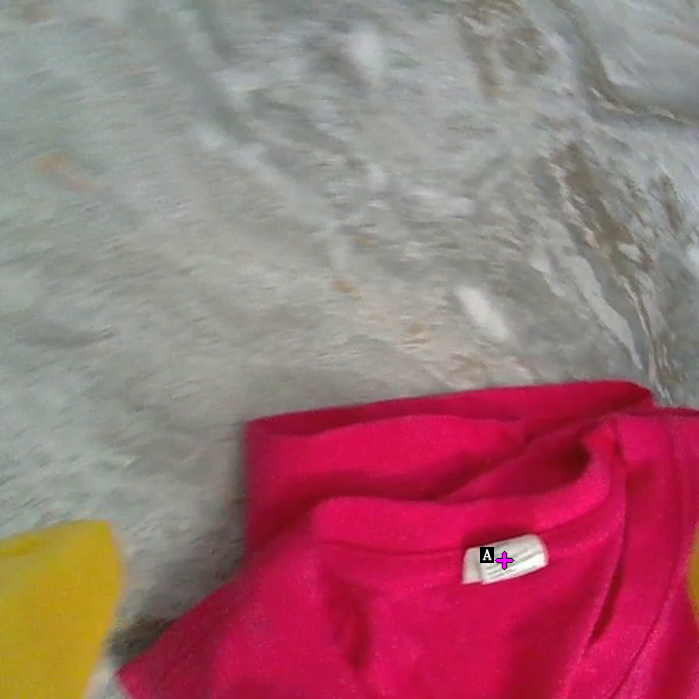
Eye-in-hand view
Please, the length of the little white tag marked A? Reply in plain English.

Approximately 3 cm.

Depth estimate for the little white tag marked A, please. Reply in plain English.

About 21 cm from the camera.

